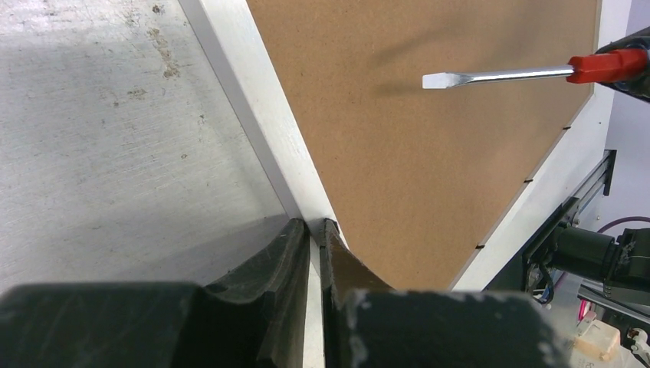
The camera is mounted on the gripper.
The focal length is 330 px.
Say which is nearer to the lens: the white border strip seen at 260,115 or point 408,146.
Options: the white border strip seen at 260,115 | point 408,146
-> the white border strip seen at 260,115
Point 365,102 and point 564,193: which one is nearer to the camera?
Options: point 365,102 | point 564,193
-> point 365,102
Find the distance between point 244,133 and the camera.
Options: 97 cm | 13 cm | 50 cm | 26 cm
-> 13 cm
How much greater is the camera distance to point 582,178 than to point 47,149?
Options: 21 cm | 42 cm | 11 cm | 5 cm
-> 42 cm
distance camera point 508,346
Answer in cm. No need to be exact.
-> 3 cm
